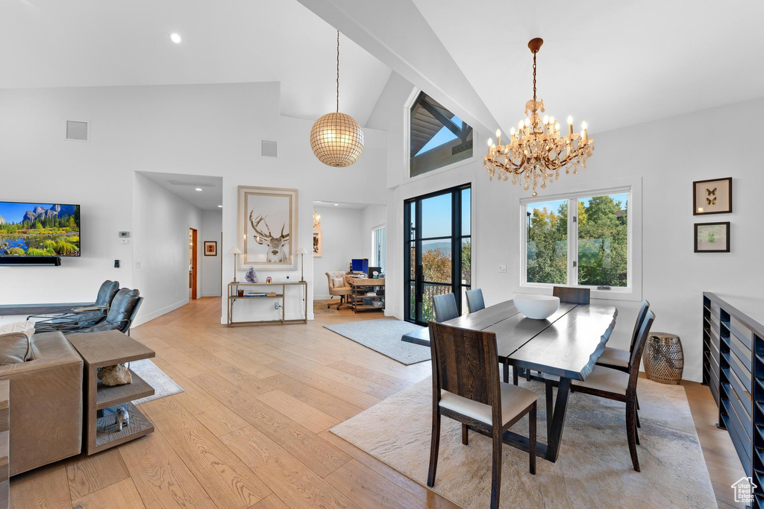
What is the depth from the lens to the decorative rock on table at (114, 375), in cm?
215.4
